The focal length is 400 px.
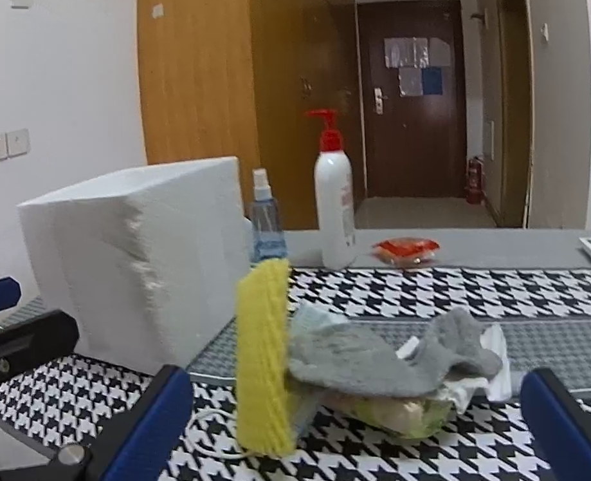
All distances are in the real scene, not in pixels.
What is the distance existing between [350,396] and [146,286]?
0.171 m

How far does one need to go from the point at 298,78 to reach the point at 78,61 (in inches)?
45.58

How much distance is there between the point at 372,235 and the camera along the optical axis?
1.994ft

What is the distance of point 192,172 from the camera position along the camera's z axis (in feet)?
1.107

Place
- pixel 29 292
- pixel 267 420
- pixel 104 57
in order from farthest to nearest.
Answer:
pixel 104 57
pixel 29 292
pixel 267 420

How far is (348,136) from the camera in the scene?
3258 mm

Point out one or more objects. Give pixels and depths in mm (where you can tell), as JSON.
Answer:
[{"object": "yellow foam net sleeve", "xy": [265, 358]}, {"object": "small blue spray bottle", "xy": [265, 222], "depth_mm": 546}, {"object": "red packet", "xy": [406, 249], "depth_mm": 480}, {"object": "white foam box", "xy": [137, 254], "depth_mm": 282}, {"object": "white pump bottle", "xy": [335, 203], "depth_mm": 474}]

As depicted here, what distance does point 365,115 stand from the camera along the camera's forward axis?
380.0 cm

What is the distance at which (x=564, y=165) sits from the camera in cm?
134.2

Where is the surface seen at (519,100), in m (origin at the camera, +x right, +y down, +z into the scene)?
(1.531, -1.006, 2.311)

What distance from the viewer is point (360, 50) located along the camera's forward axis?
11.799 ft

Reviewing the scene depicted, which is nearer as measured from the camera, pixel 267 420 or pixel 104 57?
pixel 267 420

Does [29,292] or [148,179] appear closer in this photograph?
[148,179]

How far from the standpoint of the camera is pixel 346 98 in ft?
10.475

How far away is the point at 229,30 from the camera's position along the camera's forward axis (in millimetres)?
1445

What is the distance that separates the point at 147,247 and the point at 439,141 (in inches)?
150.32

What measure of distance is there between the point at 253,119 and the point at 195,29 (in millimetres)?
496

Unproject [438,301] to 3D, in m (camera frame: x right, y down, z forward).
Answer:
(0.149, 0.064, 0.390)
